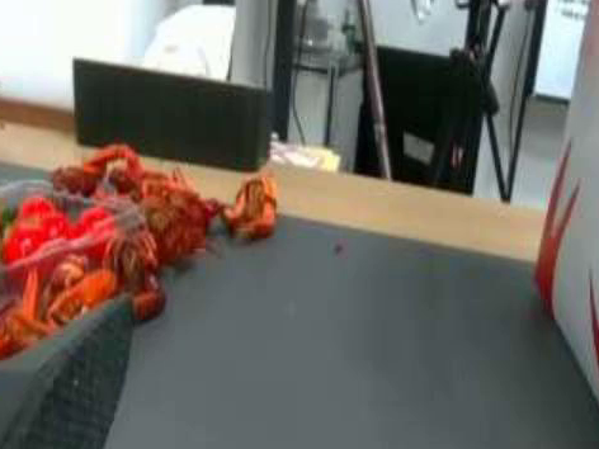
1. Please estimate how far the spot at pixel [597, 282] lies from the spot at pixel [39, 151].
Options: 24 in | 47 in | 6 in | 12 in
24 in
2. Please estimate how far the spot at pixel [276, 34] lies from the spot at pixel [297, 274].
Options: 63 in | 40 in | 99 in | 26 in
40 in
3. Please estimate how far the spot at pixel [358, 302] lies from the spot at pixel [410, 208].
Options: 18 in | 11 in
11 in
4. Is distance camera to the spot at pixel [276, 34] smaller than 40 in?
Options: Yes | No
No
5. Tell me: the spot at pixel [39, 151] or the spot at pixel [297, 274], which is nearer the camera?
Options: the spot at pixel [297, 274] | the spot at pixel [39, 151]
the spot at pixel [297, 274]
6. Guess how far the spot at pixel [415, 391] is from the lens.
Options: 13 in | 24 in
13 in
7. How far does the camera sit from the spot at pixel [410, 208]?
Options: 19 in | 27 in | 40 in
27 in
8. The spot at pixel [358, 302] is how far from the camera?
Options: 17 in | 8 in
17 in
